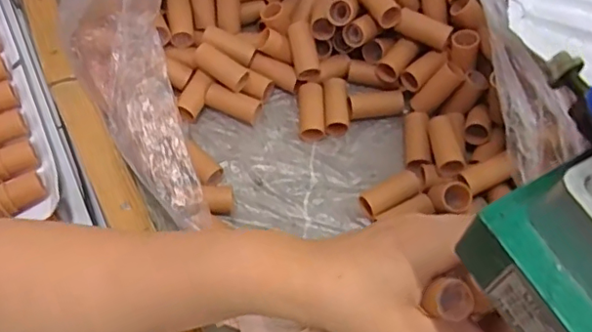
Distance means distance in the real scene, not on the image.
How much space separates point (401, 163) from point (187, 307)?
21.6 centimetres

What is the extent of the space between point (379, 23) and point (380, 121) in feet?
0.267

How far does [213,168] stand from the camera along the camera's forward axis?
0.436 meters

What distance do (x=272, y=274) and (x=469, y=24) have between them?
27.5cm

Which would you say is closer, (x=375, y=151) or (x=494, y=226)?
(x=494, y=226)

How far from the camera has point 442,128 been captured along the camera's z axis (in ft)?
1.481

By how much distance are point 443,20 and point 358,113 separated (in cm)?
10.6

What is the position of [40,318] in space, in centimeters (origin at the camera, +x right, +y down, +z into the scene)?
(-13.9, 8.3, 30.5)

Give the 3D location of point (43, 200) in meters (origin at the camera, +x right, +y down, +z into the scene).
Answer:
(-0.185, 0.025, 0.412)

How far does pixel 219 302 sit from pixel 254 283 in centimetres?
2.5

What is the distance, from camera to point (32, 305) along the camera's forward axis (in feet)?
0.990

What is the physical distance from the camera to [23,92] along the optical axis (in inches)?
17.83

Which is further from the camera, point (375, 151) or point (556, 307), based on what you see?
point (375, 151)

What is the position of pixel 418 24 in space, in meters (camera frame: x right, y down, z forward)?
(0.101, -0.117, 0.465)

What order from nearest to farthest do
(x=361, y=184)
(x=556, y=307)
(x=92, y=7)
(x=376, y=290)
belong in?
1. (x=556, y=307)
2. (x=376, y=290)
3. (x=92, y=7)
4. (x=361, y=184)

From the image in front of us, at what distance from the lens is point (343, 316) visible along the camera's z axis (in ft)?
0.999

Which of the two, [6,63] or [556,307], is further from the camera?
[6,63]

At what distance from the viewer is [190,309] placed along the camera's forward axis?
1.061ft

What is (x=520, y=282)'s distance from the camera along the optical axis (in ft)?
0.627

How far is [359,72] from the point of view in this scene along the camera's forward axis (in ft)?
1.610

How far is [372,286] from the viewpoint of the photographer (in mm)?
299

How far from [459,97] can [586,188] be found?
0.968 ft

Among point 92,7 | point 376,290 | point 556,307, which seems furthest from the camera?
point 92,7
